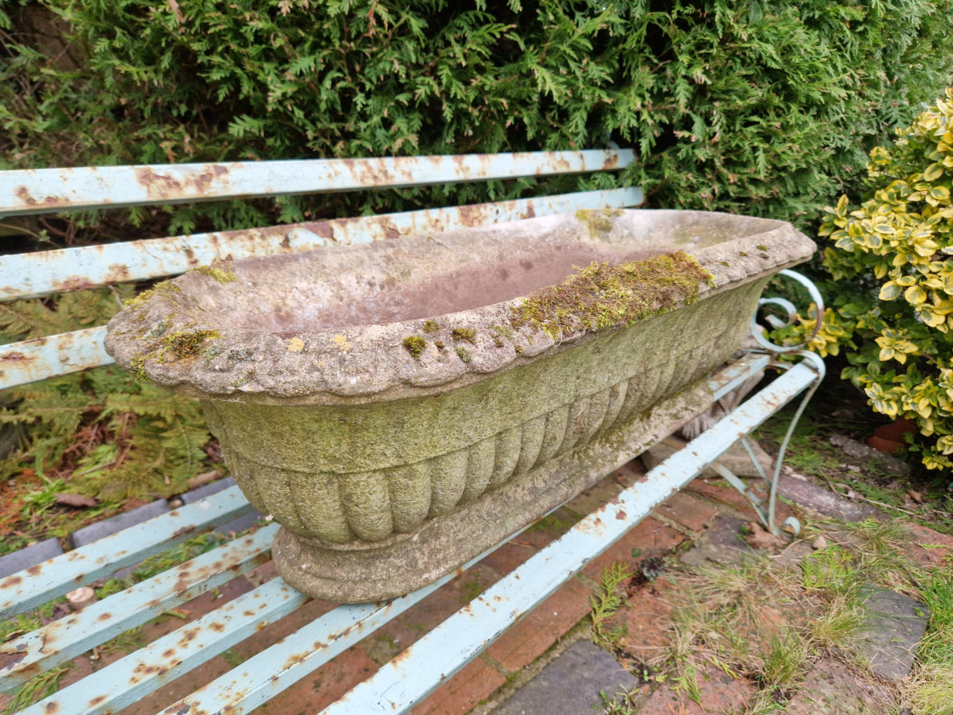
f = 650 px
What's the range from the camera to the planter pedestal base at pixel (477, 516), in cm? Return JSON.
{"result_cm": 80.5}
